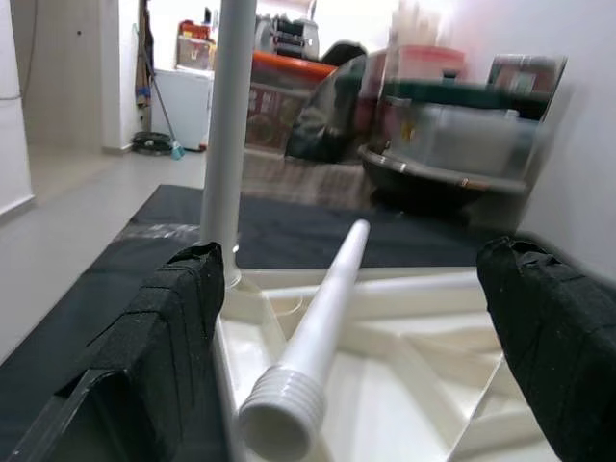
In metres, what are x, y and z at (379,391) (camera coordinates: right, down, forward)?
(0.062, 0.142, 0.334)

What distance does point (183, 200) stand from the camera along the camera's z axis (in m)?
0.669

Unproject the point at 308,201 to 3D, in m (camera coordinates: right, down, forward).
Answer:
(0.003, -0.077, 1.216)

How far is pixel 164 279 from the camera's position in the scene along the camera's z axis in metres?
0.080

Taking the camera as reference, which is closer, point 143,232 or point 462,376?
point 462,376

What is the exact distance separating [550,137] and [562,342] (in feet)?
3.067

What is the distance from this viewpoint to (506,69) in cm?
97.2

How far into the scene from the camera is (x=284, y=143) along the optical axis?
1183mm

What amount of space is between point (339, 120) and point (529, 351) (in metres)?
1.189

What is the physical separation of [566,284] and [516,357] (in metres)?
0.021

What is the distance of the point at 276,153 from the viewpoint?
3.870 feet

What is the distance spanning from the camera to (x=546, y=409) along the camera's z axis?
75 millimetres

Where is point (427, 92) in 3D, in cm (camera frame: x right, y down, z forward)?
(26.8, -29.8, 86.9)

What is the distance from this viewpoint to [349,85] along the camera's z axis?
117.8 centimetres

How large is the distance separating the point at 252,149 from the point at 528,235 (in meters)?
0.775

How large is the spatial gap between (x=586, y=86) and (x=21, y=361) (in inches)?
39.25

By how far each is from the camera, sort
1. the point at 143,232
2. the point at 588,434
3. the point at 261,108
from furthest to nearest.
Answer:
the point at 261,108 → the point at 143,232 → the point at 588,434

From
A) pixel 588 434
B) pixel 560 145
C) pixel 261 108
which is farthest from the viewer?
pixel 261 108

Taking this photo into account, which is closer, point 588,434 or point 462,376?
point 588,434

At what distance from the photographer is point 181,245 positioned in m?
0.513

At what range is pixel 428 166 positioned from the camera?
2.842 feet

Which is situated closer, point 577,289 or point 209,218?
point 577,289
